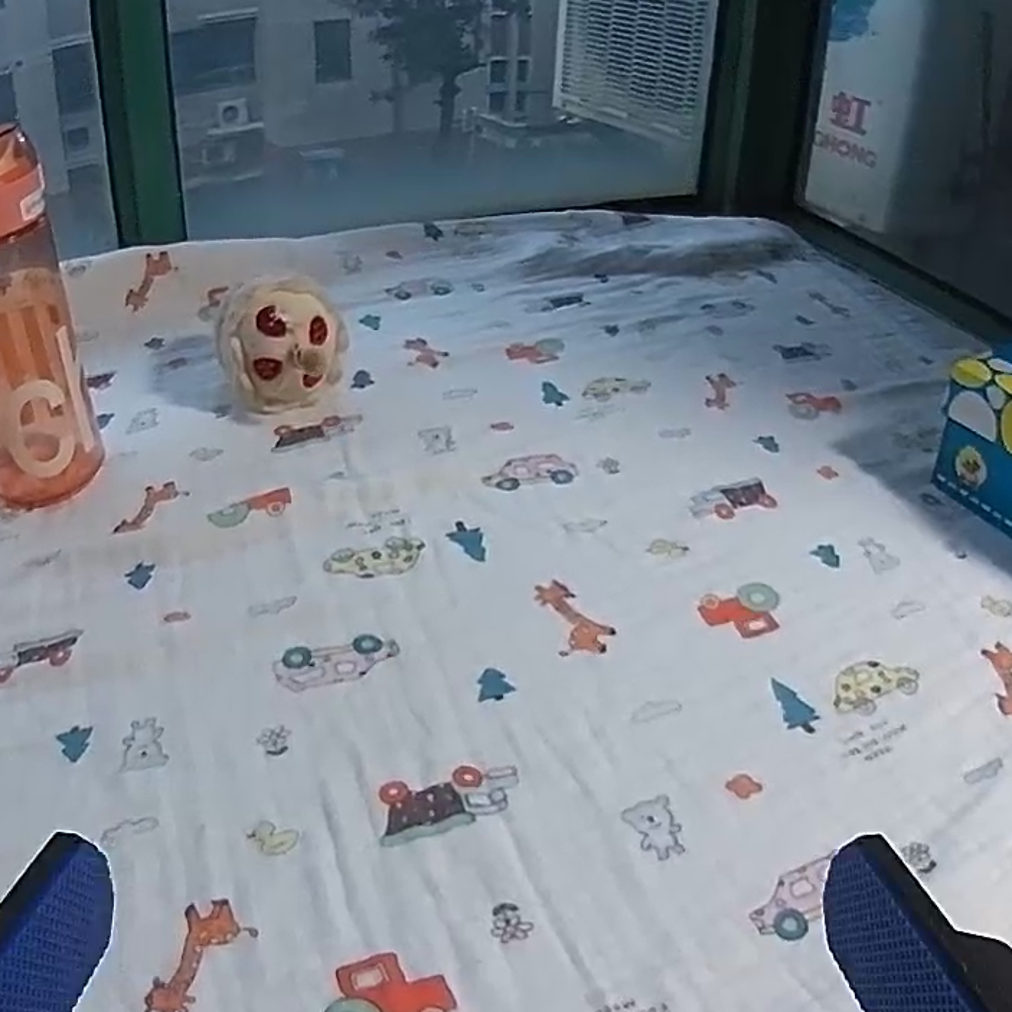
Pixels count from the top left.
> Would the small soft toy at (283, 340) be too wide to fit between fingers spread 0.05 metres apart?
Yes.
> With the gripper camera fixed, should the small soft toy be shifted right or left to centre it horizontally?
right
